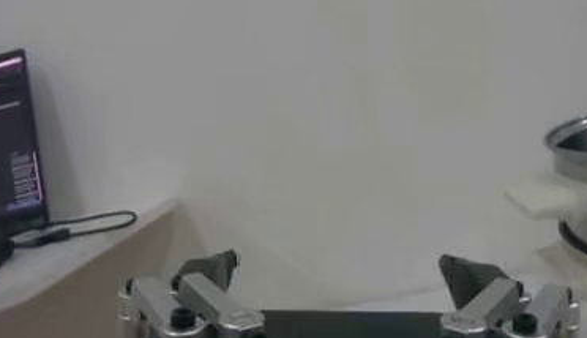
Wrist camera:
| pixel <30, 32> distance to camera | 79 cm |
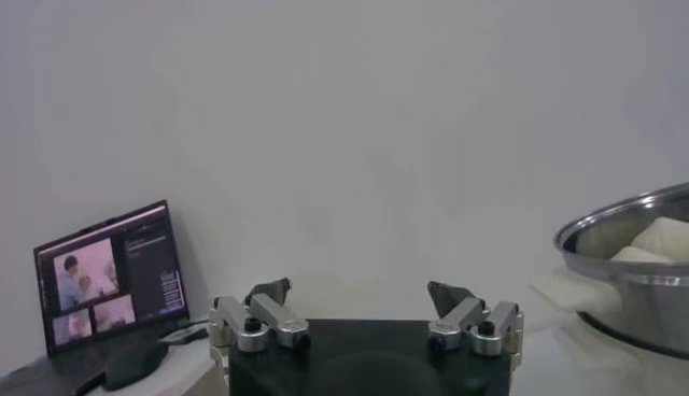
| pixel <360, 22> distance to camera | 68 cm |
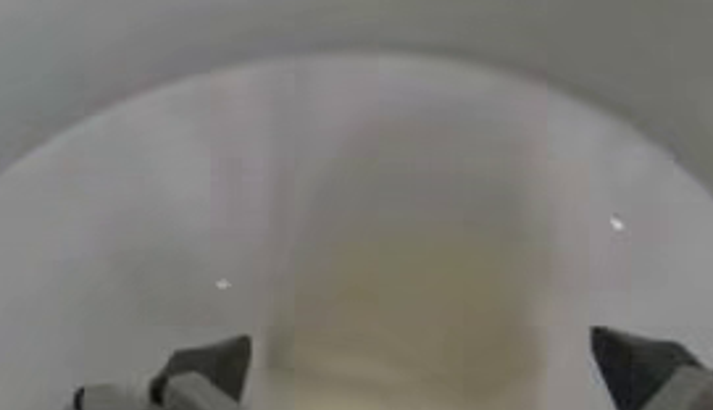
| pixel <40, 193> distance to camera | 22 cm |
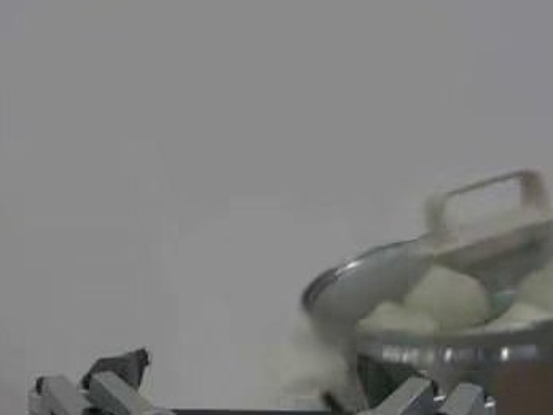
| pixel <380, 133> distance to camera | 70 cm |
